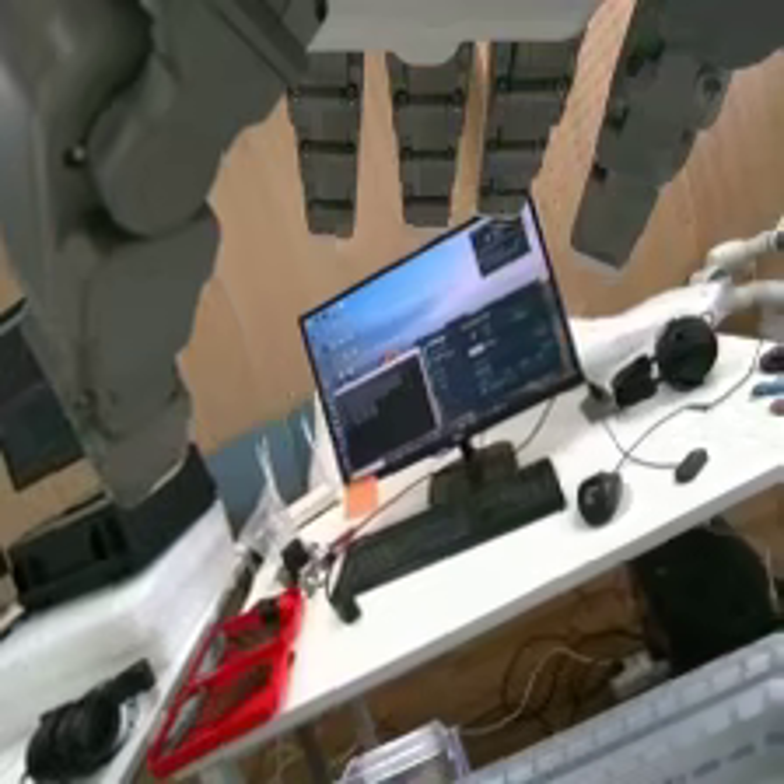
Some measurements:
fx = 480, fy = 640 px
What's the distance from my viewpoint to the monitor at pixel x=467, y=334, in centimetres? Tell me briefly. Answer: Its depth is about 101.6 cm.
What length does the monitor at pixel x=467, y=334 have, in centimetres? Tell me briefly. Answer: I'd guess 53.0 cm.
